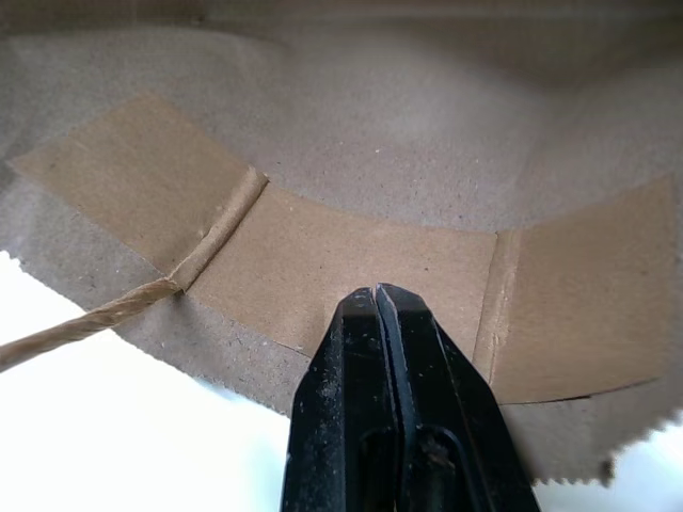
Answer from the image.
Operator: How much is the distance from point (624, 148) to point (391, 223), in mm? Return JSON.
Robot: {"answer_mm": 70}
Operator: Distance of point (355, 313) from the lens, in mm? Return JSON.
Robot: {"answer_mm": 80}
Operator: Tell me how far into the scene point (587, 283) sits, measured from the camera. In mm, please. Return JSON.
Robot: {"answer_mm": 101}
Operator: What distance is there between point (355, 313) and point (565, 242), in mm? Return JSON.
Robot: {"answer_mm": 70}
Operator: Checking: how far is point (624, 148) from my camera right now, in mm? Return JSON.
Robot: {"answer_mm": 119}
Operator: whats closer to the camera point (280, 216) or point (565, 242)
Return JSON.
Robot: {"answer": "point (565, 242)"}
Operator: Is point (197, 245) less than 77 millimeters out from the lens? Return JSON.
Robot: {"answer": false}
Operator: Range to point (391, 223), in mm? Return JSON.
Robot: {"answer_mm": 140}
